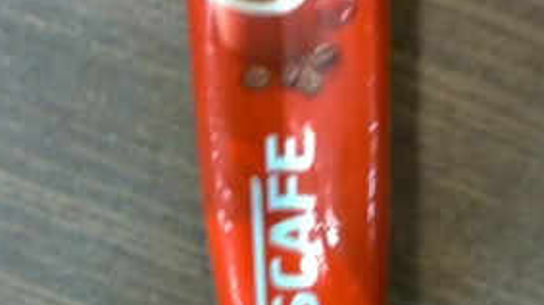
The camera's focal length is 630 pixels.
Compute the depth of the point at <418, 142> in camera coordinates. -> 10.0 cm
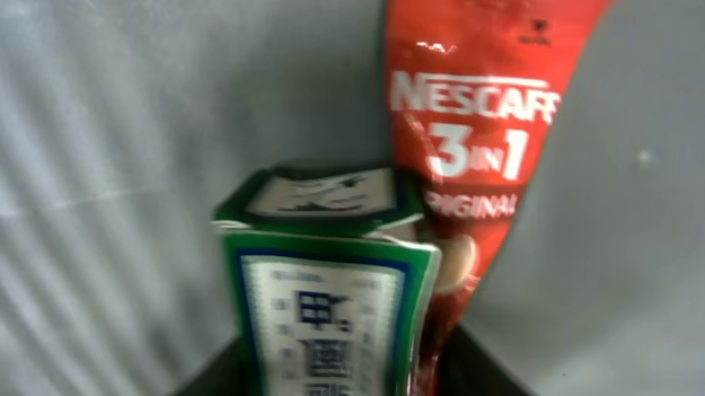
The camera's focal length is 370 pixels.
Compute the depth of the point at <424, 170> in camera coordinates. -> 7.1 cm
